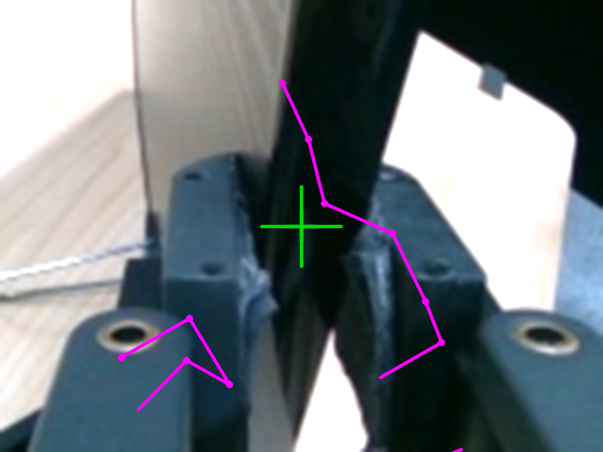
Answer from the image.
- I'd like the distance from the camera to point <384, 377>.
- I'd estimate 0.09 m.
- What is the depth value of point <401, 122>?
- 0.53 m, roughly.
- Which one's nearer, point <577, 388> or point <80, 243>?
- That would be point <577, 388>.
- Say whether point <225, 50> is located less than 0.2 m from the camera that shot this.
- yep
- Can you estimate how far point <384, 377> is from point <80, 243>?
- roughly 0.27 m
